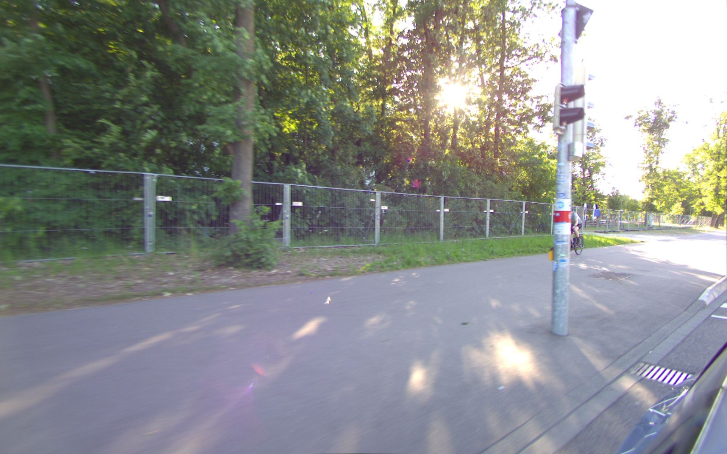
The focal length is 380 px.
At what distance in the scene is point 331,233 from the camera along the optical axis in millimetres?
13620

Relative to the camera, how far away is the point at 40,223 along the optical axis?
8.21 m

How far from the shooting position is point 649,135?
56.5 meters

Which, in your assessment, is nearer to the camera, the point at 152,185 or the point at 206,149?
the point at 152,185

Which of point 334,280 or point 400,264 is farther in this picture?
point 400,264

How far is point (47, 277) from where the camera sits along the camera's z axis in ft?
20.7

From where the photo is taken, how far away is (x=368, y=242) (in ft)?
41.8

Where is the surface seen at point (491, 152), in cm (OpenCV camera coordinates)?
(749, -383, 2119)

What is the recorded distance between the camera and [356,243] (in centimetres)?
1238

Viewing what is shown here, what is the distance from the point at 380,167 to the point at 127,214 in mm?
10883

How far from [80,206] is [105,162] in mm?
1422

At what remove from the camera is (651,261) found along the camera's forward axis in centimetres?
1136

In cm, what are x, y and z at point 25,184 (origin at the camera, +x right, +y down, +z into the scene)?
(-803, -89, 904)

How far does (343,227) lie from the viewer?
13358mm

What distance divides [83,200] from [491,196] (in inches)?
675

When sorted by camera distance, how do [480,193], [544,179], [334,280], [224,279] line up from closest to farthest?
[224,279], [334,280], [480,193], [544,179]

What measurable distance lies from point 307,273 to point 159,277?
2.69m

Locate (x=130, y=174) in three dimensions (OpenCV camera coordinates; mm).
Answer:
(-5830, -1195, 9605)

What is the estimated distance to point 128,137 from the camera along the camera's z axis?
391 inches

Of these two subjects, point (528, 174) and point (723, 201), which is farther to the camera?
point (723, 201)

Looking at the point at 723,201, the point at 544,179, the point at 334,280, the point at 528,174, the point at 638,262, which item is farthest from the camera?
the point at 723,201

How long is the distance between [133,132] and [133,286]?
5386 millimetres

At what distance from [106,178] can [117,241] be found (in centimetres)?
175
